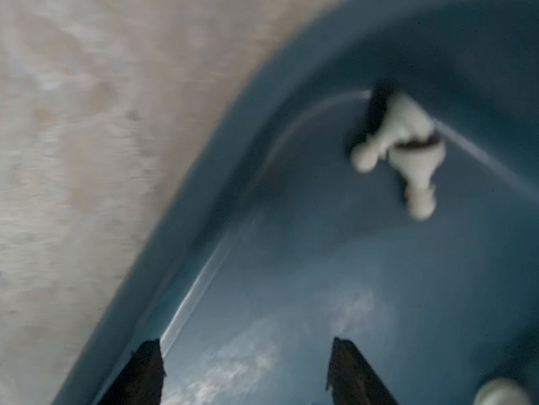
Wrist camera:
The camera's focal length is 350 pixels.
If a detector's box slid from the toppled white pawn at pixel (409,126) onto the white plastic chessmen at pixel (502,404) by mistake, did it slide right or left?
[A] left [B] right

B

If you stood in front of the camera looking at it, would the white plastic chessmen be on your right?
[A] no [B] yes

A

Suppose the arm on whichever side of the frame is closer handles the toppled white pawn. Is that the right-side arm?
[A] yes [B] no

A

